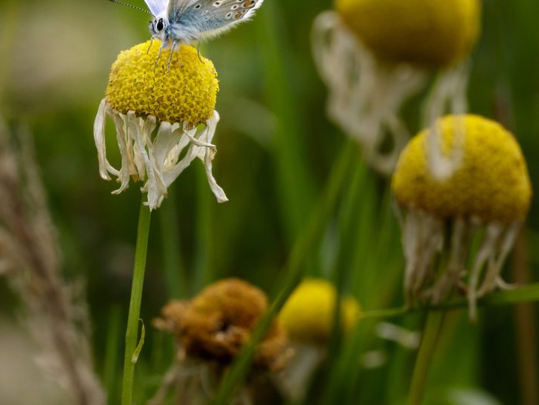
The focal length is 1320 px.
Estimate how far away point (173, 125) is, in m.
0.162
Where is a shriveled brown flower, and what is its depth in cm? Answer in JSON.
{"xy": [215, 348], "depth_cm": 19.2}
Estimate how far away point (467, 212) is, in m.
0.182
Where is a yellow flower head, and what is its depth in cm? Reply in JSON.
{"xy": [460, 208], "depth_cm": 18.1}
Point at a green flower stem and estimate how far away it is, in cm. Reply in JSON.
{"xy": [130, 360], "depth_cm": 15.7}
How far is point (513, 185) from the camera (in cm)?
18.1
